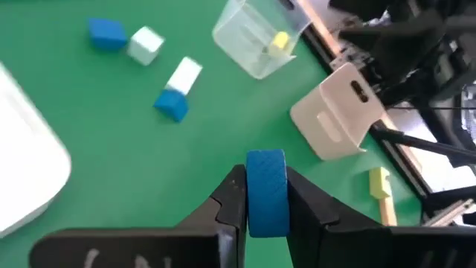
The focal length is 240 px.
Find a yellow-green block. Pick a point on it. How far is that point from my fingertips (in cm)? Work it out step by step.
Where the fingertips would meet: pixel (262, 178), depth ~ 11.0 cm
Yellow-green block: pixel (381, 189), depth ~ 48.8 cm
Ahead = object depth - fingertip depth = 48.8 - 11.0 = 37.8 cm
Right of the fingertips ~ 27.8 cm
Down from the fingertips ~ 9.0 cm
Total distance = sqrt(ahead**2 + right**2 + down**2) = sqrt(37.8**2 + 27.8**2 + 9.0**2) = 47.8 cm
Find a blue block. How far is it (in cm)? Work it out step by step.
Location: (266, 177)
Opposite edges: (265, 150), (270, 237)
Size in pixels = sqrt((270 - 265)**2 + (237 - 150)**2) = 87 px
Real size ~ 3.0 cm
Depth = focal length * real size / size in pixels = 240 * 3.0 / 87 = 8.3 cm
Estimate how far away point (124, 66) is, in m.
0.308
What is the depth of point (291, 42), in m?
0.479
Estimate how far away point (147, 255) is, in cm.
3.6
